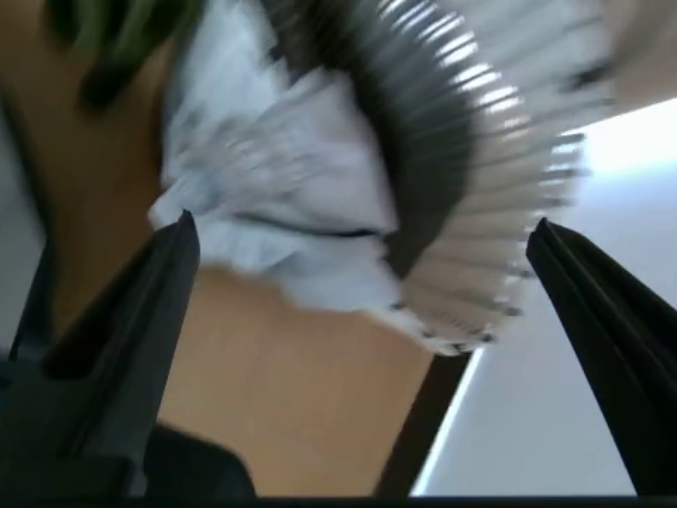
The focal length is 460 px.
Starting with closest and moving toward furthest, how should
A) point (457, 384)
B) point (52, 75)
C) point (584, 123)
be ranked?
point (584, 123) → point (52, 75) → point (457, 384)

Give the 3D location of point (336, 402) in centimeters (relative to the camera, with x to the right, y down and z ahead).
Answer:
(-0.5, 26.4, 81.4)

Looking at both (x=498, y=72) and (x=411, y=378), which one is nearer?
(x=498, y=72)

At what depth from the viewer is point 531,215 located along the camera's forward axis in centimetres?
44.3

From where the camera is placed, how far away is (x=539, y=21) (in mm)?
412

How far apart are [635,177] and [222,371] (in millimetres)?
729

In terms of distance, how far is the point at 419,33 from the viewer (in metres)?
0.508

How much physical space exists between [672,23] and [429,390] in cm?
70.5

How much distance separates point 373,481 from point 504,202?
2.063 ft

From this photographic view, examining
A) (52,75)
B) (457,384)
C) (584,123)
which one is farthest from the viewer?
(457,384)

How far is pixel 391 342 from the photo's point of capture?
867mm

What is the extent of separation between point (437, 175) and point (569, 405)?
0.430m

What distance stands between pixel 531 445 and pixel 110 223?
2.362ft

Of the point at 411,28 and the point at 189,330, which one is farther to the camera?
the point at 189,330

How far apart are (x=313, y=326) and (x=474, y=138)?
0.422m

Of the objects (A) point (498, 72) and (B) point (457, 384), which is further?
(B) point (457, 384)

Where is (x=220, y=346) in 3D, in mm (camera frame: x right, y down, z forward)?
(-184, 144, 714)

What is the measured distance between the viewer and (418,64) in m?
0.527

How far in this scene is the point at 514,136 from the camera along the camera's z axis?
464 mm

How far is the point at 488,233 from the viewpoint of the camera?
47.8 cm

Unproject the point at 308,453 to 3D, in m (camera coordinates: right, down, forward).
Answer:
(-0.054, 0.348, 0.796)

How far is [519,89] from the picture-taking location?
17.67 inches

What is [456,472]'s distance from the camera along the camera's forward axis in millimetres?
812
